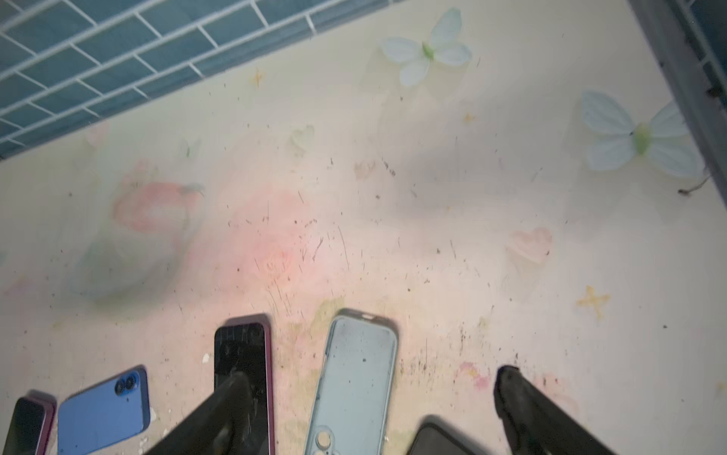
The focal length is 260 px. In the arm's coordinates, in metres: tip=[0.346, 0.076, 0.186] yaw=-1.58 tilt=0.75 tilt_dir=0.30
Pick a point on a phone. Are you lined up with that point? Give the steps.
Phone: at (104, 414)
Going straight down, the gripper lands at: (413, 334)
Gap right in the image ≈ -0.397 m
Gap up in the image ≈ -0.099 m
Image right, in the arm's axes = (cos(yaw), sin(yaw)) = (cos(-1.58), sin(-1.58)) = (-0.009, -1.000)
Image up, in the arm's axes = (-sin(yaw), cos(yaw)) = (1.000, -0.009)
Move = gap right × image right + gap up × image up = -0.397 × (-0.009, -1.000) + (-0.099) × (1.000, -0.009) = (-0.095, 0.398) m
Target = tip + move = (0.346, 0.076) + (-0.095, 0.398) = (0.251, 0.474) m
Distance to move = √((-0.095)² + 0.398²) = 0.409 m
Lined up (within 0.02 m)? 0.409 ≥ 0.02, so no
